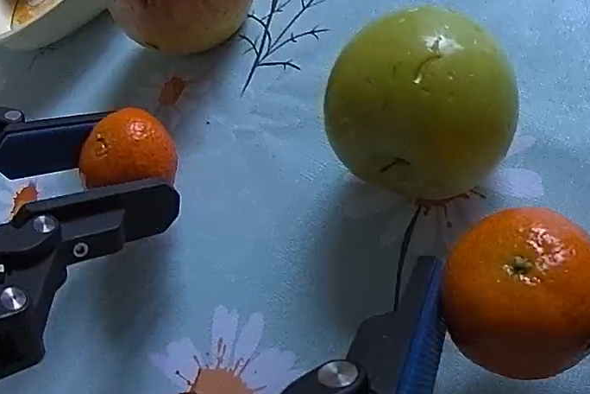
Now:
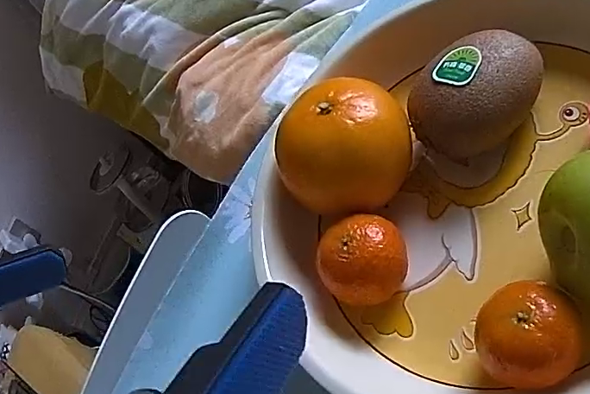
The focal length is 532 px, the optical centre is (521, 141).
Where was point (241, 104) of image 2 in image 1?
out of view
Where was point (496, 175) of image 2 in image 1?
out of view
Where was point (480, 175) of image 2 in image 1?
out of view
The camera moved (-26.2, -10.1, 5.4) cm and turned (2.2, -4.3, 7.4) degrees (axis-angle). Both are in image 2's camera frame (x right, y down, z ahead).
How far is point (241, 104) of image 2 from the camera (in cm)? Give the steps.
In image 1: out of view, so can't triangulate
Estimated depth ≈ 56.2 cm
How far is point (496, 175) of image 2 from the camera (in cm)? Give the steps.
In image 1: out of view, so can't triangulate
Estimated depth ≈ 22.5 cm
